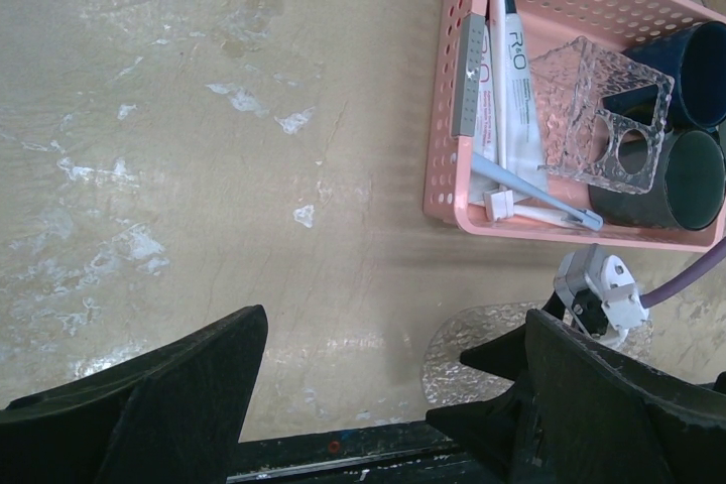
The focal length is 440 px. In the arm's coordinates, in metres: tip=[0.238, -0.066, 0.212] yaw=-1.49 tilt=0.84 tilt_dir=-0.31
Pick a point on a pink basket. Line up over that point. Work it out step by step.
Pink basket: pixel (619, 22)
Where the gripper would land: (299, 255)
Offset right in the picture ≈ 0.281 m
Offset up in the picture ≈ 0.208 m
Picture right, in the arm's axes = (cos(yaw), sin(yaw)) = (cos(-1.49), sin(-1.49)) = (0.081, -0.997)
Picture up, in the arm's axes = (-sin(yaw), cos(yaw)) = (0.997, 0.081)
Move = offset right × picture right + offset up × picture up = 0.281 × (0.081, -0.997) + 0.208 × (0.997, 0.081) = (0.230, -0.263) m
Target = tip + move = (0.238, -0.066) + (0.230, -0.263) = (0.468, -0.329) m
Length of the move = √(0.230² + (-0.263)²) = 0.349 m
Already lined up (within 0.02 m)? 0.349 ≥ 0.02, so no
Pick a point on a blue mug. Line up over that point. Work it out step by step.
Blue mug: pixel (697, 54)
Where the gripper would land: (299, 255)
Offset right in the picture ≈ 0.357 m
Offset up in the picture ≈ 0.184 m
Picture right, in the arm's axes = (cos(yaw), sin(yaw)) = (cos(-1.49), sin(-1.49)) = (0.081, -0.997)
Picture up, in the arm's axes = (-sin(yaw), cos(yaw)) = (0.997, 0.081)
Move = offset right × picture right + offset up × picture up = 0.357 × (0.081, -0.997) + 0.184 × (0.997, 0.081) = (0.212, -0.341) m
Target = tip + move = (0.238, -0.066) + (0.212, -0.341) = (0.450, -0.407) m
Length of the move = √(0.212² + (-0.341)²) = 0.402 m
Already lined up (within 0.02 m)? 0.402 ≥ 0.02, so no
